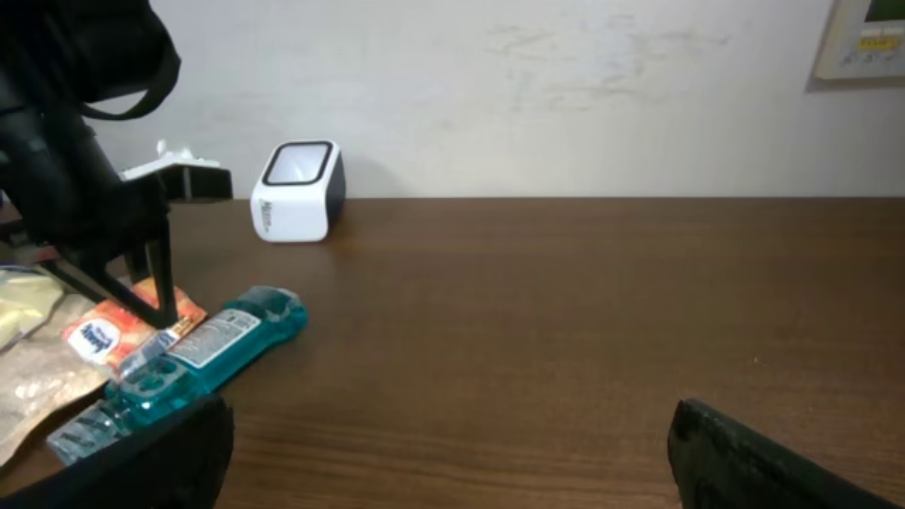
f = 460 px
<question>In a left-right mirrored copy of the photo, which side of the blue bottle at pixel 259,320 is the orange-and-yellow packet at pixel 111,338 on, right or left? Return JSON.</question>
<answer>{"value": "right"}</answer>
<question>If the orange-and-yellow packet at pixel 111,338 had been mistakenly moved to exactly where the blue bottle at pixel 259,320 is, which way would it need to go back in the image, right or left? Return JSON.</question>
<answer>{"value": "left"}</answer>
